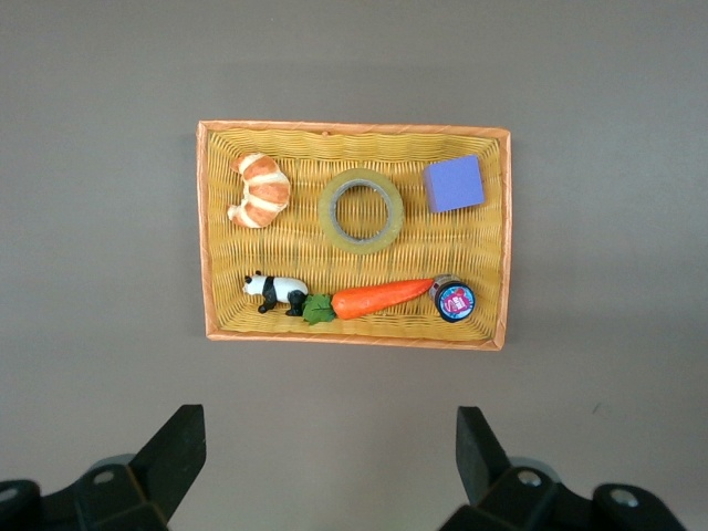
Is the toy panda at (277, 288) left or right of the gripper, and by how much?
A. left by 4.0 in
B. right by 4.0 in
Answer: A
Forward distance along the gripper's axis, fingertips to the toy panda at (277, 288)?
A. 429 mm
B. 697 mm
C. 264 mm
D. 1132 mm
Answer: A
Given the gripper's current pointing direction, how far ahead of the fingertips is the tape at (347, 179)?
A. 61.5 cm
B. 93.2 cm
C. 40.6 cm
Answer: C
